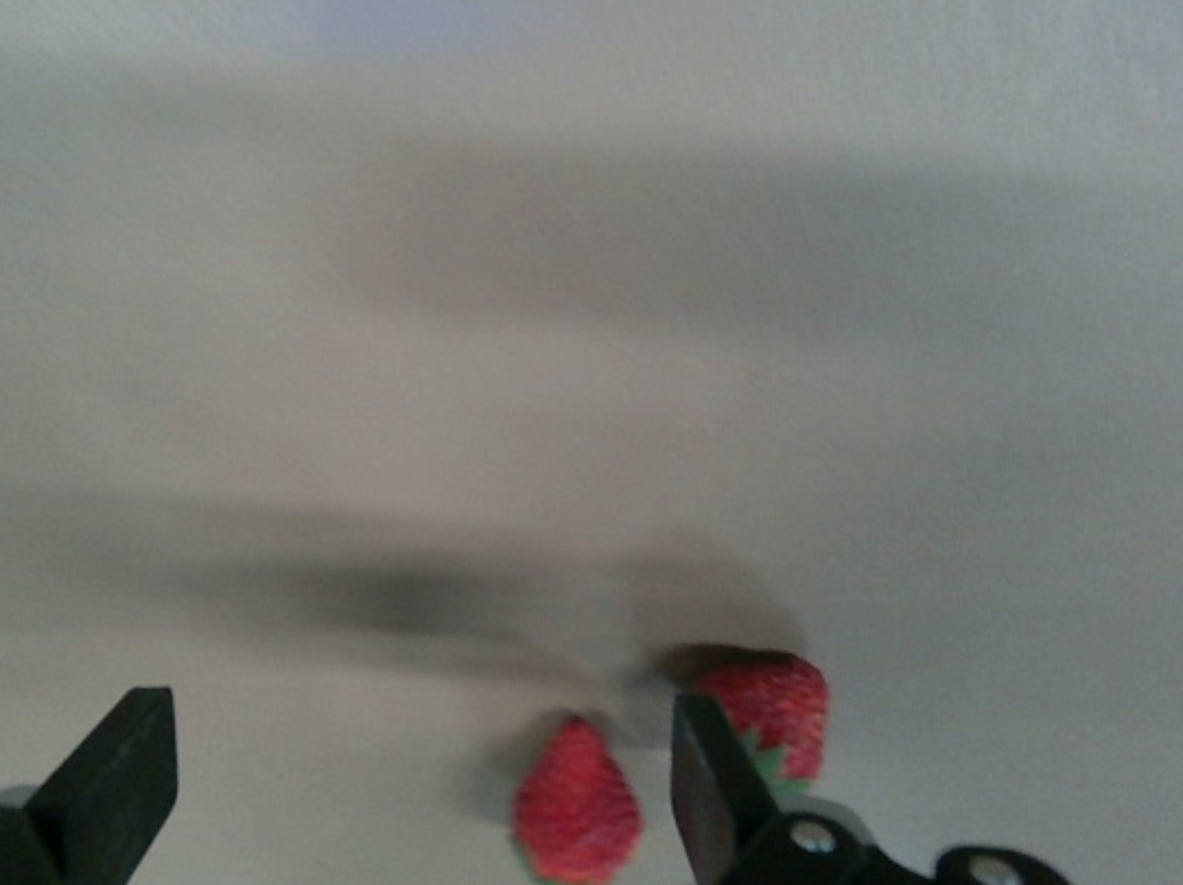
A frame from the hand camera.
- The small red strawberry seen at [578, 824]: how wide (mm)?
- Maybe 29 mm.
